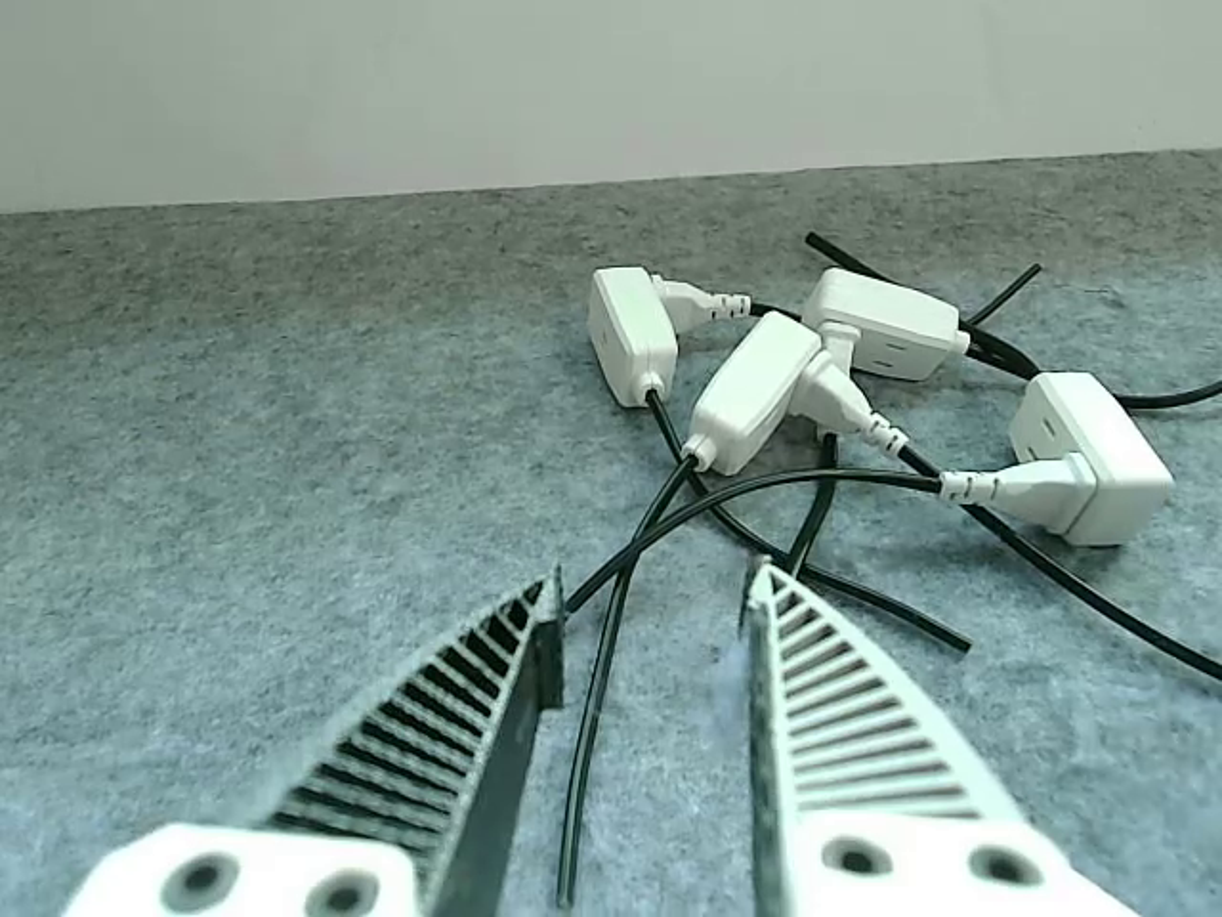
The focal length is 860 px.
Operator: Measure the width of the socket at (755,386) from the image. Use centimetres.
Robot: 2.7
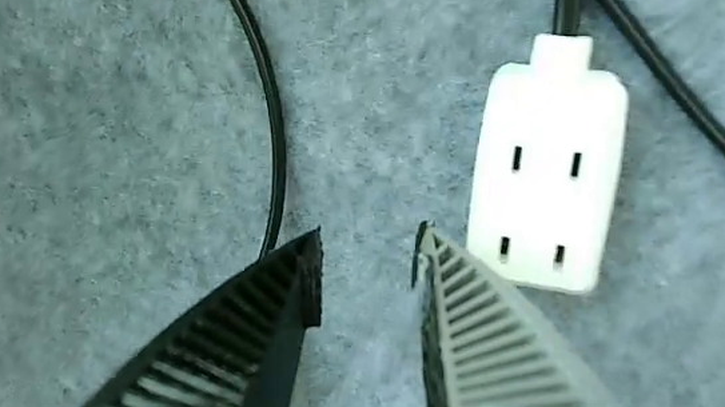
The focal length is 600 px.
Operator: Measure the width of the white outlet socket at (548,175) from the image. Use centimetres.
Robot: 2.9
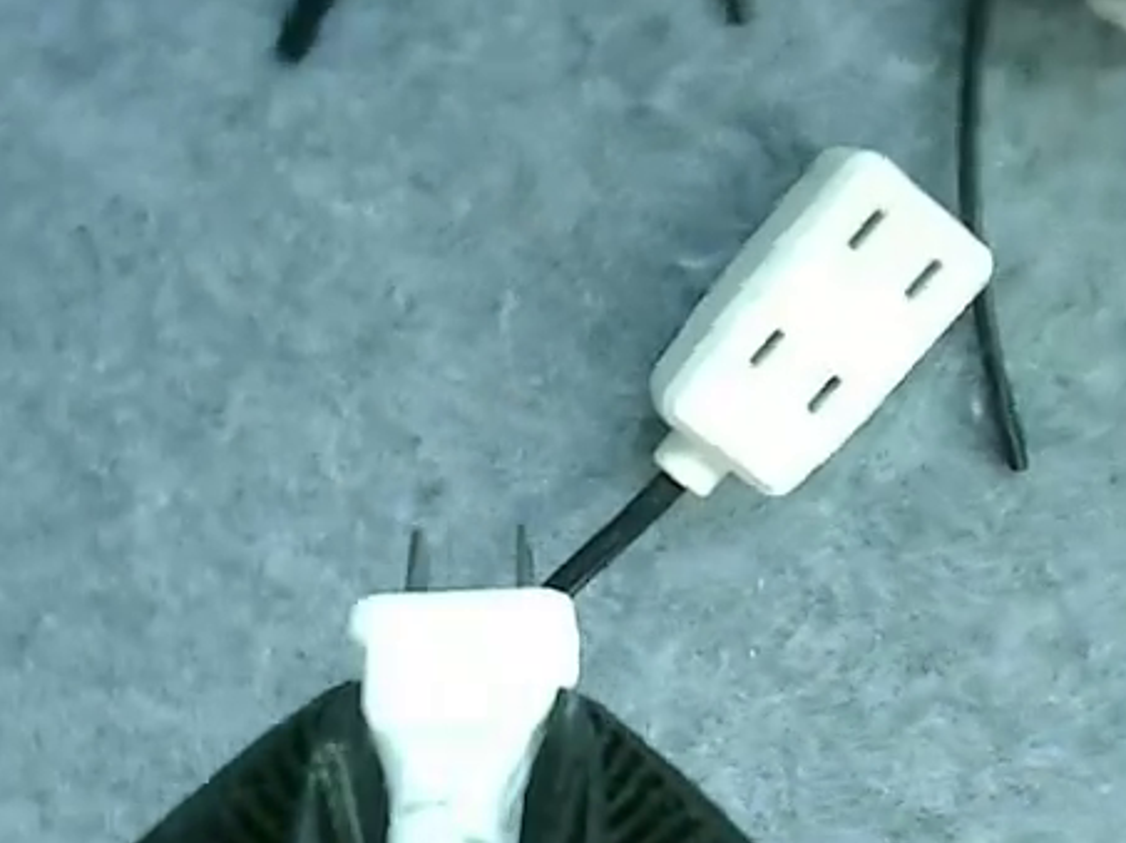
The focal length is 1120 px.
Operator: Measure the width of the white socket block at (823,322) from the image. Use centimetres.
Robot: 3.1
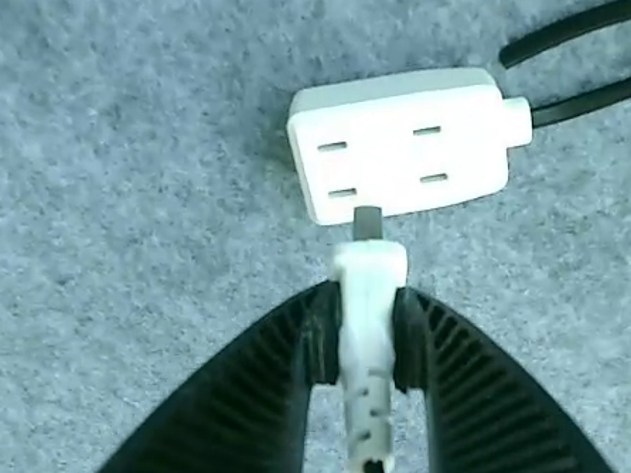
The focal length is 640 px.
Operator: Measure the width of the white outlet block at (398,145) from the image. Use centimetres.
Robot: 3.4
